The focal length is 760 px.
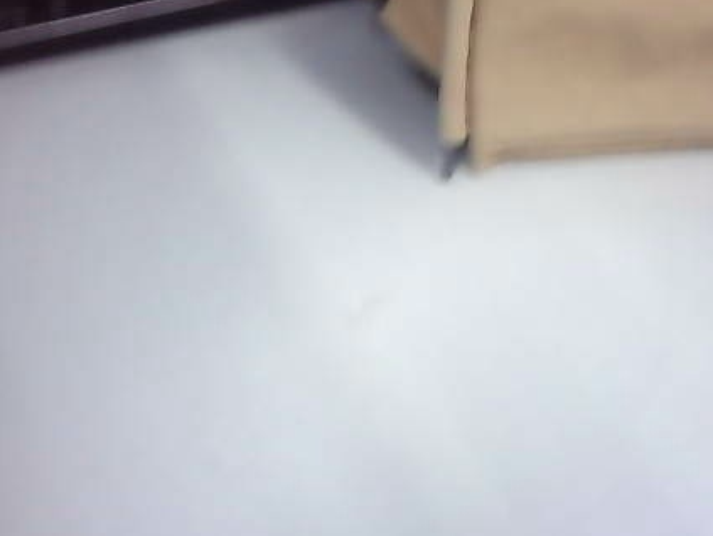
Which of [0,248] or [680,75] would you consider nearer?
[0,248]

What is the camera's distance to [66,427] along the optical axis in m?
0.226

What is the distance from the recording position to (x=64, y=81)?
0.324 m

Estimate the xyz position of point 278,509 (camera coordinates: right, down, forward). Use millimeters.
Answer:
(-22, 68, 217)

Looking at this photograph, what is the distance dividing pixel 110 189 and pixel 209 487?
125mm

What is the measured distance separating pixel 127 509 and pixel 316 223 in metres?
0.124

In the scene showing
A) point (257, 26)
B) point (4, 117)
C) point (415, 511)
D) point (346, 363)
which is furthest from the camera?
point (257, 26)

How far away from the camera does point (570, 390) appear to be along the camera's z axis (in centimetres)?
25.8

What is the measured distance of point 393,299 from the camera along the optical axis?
273 mm

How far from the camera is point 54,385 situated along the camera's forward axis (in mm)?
235

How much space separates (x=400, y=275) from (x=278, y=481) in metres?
0.091

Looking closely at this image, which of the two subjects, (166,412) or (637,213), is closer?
(166,412)

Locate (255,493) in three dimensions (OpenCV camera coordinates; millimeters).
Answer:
(-29, 64, 220)

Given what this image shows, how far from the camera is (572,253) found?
0.988 feet

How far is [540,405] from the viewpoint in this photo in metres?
0.252

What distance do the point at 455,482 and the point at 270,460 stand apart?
0.056 m

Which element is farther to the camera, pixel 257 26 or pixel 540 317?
pixel 257 26

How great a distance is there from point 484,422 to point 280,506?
7.0cm

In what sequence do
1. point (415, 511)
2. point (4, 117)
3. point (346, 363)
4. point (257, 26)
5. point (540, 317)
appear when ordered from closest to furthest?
point (415, 511), point (346, 363), point (540, 317), point (4, 117), point (257, 26)

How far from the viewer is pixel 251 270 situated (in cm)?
27.3

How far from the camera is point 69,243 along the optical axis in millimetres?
270

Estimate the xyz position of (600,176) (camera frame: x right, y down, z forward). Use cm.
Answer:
(10.9, -4.1, 33.6)

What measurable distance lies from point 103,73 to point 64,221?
85mm
